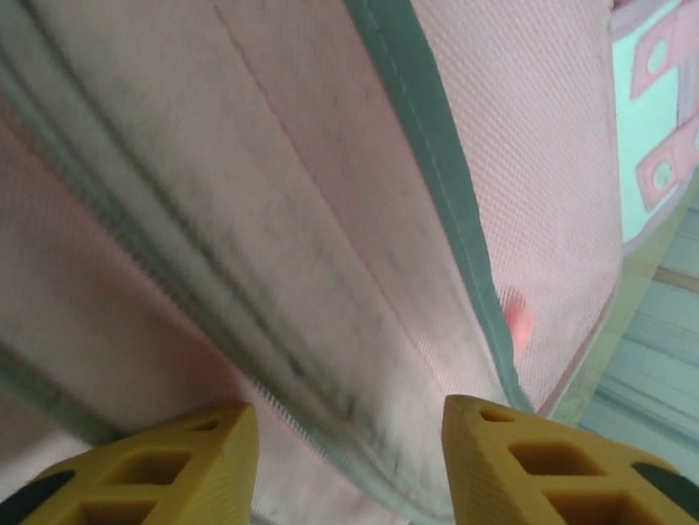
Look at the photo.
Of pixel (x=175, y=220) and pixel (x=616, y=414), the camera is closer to pixel (x=175, y=220).
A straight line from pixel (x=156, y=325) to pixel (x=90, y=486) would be 1 in long.
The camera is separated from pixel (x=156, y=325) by 3 in.
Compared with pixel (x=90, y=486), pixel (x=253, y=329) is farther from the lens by 1 in.
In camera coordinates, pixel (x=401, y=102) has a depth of 4 in.
